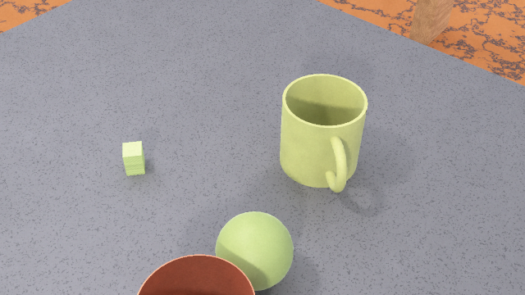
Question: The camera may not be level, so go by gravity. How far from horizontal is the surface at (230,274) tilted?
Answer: 89 deg

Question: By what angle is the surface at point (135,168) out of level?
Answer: 90 deg

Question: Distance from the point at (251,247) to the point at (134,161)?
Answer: 188 mm

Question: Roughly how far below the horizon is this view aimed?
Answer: 44 deg

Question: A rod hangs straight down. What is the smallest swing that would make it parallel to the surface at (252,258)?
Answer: 42 deg

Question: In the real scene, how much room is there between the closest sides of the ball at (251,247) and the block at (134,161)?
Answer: 134 mm

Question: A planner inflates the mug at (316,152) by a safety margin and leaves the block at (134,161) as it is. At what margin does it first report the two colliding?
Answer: 143 mm

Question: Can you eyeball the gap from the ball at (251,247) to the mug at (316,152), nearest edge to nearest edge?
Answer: 70 mm

